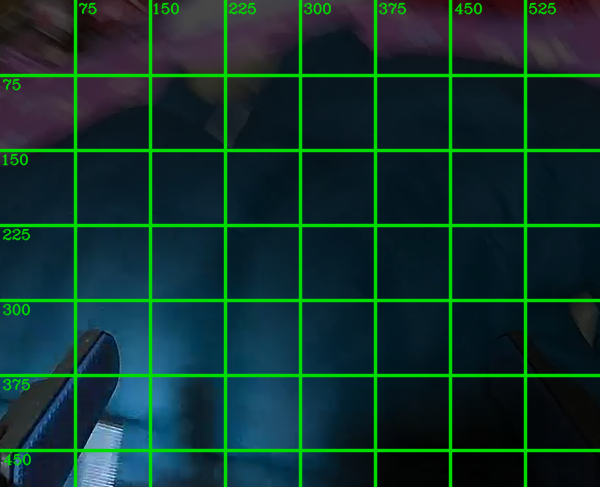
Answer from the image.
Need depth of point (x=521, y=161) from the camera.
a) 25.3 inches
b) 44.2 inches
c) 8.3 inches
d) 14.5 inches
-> c)
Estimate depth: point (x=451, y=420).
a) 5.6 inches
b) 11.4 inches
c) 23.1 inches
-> a)
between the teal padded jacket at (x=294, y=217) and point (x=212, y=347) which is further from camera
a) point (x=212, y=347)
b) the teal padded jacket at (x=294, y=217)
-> b)
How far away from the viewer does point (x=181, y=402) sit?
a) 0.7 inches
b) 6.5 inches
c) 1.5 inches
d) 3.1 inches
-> b)
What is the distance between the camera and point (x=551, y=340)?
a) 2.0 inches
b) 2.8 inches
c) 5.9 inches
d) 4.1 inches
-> c)
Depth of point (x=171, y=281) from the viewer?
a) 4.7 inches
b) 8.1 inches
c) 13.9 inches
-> b)
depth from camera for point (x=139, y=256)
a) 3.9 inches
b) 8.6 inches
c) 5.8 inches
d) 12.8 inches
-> b)
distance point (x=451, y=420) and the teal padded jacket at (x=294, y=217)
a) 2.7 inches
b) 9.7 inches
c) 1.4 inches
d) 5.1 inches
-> d)
